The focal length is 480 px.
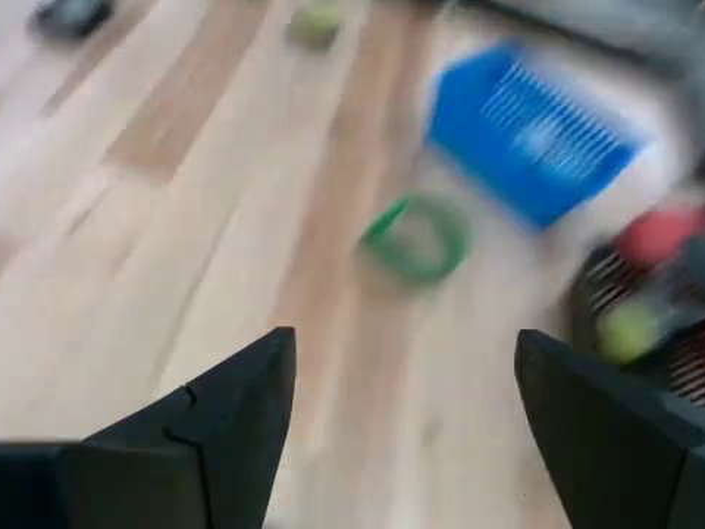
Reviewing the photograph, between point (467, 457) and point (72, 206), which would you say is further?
point (72, 206)

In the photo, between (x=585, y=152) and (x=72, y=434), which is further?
(x=585, y=152)

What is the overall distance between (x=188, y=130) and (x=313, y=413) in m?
0.221

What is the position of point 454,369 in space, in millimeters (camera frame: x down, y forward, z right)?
(63, 285, 61)

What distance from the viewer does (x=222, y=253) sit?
291 mm

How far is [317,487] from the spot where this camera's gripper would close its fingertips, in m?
0.150

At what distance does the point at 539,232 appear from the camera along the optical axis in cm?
37.9

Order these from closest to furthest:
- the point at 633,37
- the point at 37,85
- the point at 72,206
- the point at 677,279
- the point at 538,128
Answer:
the point at 677,279 < the point at 72,206 < the point at 37,85 < the point at 538,128 < the point at 633,37

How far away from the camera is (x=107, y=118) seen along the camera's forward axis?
1.085 ft

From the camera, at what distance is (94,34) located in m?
0.378

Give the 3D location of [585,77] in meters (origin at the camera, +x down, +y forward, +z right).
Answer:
(-0.228, 0.573, 0.283)

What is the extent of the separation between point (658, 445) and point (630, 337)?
271mm

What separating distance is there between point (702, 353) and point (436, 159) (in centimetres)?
23.8

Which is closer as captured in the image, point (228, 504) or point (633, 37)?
point (228, 504)

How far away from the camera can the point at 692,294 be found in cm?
24.6

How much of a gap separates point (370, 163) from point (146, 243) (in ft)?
0.582

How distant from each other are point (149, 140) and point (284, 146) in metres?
0.094

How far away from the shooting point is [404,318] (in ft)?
0.977

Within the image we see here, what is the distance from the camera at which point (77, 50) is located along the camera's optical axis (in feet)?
1.190

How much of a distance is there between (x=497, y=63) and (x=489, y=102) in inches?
1.39

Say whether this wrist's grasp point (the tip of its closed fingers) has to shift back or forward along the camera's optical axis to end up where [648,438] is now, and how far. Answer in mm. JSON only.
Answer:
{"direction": "back", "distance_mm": 46}

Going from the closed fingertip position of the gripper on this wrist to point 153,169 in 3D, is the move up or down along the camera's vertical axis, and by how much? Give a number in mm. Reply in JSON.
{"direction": "up", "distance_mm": 82}

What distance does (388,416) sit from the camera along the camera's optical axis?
257mm

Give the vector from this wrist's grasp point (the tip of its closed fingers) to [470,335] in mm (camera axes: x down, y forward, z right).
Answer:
(26, 194, 63)

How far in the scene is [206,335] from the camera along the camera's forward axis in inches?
10.16

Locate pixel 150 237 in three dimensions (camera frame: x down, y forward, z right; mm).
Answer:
(-16, 285, -120)

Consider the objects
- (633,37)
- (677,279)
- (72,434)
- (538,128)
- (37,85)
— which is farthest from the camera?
(633,37)
